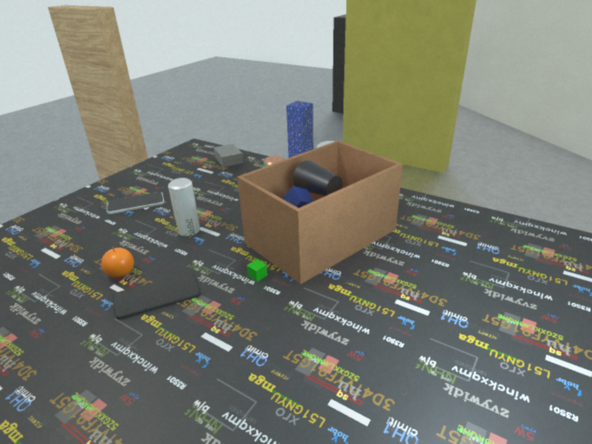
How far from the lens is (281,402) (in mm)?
642

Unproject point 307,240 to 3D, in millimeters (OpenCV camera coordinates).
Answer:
(23, 36, 832)

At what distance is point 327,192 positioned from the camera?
908 millimetres

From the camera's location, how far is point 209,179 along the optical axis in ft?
4.26

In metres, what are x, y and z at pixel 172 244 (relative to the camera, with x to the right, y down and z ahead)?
(-0.290, 0.052, 1.007)

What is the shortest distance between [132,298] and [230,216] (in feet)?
1.15

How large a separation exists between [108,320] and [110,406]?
0.20 metres

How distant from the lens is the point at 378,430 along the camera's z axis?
599 millimetres

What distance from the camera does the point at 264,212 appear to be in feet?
2.88

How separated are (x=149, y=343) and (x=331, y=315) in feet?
1.07

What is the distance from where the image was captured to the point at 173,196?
975mm

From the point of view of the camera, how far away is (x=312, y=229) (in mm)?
827

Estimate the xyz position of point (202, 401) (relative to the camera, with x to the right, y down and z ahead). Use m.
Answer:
(-0.141, 0.269, 0.647)

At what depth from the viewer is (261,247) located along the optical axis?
947 millimetres

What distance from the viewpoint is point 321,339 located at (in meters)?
0.74

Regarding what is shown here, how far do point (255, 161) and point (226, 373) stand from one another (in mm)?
836

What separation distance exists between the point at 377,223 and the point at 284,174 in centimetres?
23.7

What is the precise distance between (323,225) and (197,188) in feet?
1.77
